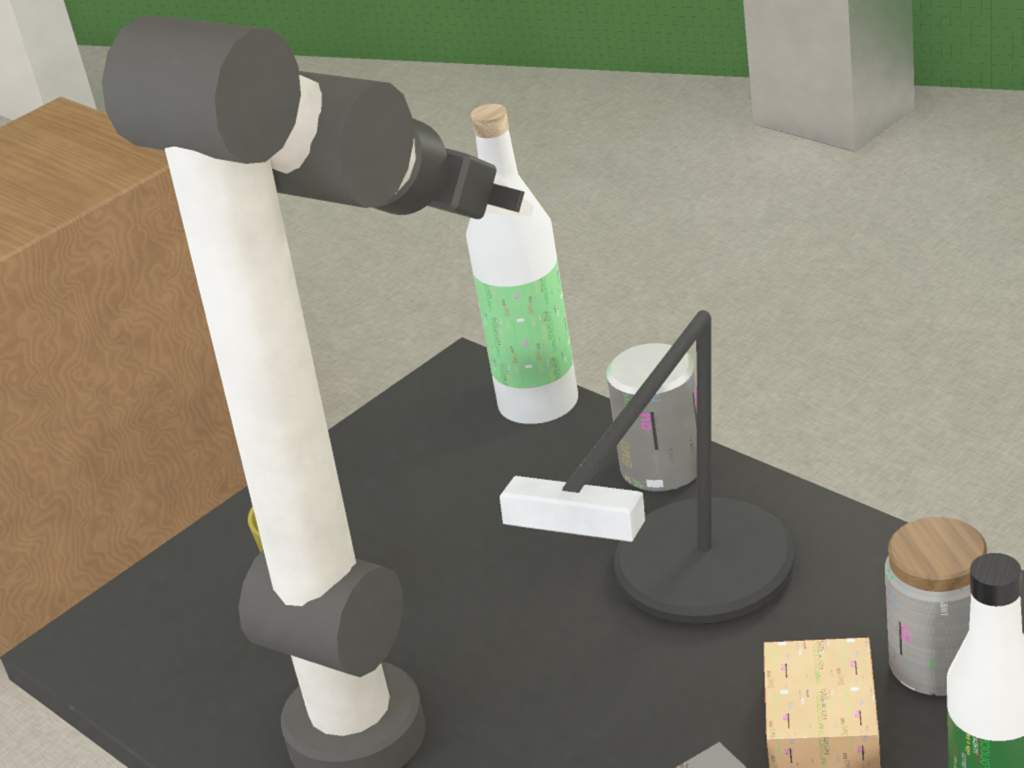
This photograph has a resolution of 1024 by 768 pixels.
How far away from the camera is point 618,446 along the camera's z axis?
1.601m

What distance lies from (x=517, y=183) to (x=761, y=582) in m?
0.406

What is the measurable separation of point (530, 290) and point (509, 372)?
91 millimetres

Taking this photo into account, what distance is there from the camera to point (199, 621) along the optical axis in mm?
1552

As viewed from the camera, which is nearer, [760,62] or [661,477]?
[661,477]

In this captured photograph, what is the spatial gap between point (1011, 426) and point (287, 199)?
5.388 feet

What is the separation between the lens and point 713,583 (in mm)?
1469

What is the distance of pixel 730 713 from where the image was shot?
1.376 meters

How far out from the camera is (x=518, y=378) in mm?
1684

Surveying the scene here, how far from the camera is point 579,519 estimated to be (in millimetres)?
1197

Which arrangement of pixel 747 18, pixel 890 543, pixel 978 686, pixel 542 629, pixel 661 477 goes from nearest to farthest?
pixel 978 686
pixel 890 543
pixel 542 629
pixel 661 477
pixel 747 18

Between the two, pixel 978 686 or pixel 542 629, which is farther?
pixel 542 629

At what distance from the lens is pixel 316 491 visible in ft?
4.107

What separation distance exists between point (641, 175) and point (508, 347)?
2.111 m

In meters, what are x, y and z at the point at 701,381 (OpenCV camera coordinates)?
(0.148, -0.002, 1.454)

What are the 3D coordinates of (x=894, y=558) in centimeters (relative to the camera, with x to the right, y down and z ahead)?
(27.0, 12.3, 131.4)

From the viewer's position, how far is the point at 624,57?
161.57 inches

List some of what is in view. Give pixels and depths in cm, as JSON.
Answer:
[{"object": "bottle", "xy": [989, 672], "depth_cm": 114.5}, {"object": "can", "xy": [662, 423], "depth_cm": 155.6}]
